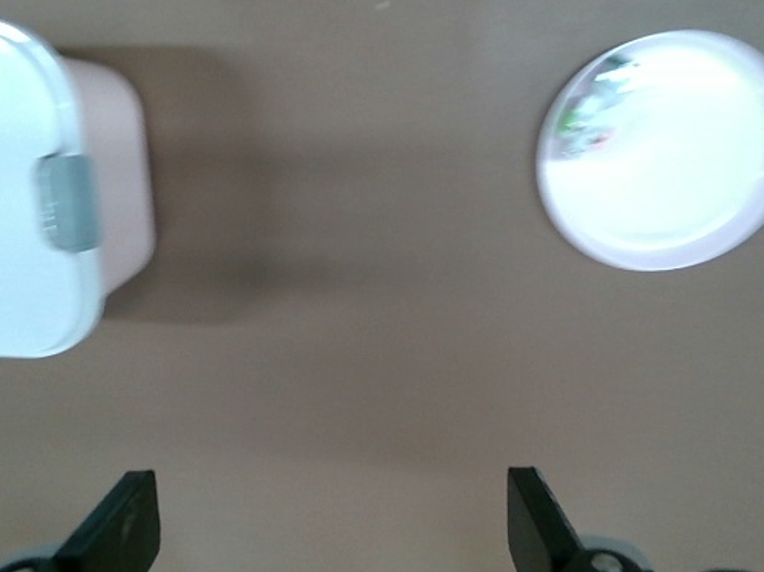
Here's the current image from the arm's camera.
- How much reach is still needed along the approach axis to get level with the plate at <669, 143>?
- 0.321 m
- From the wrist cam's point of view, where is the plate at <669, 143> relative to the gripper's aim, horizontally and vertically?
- Right 0.252 m and up 0.120 m
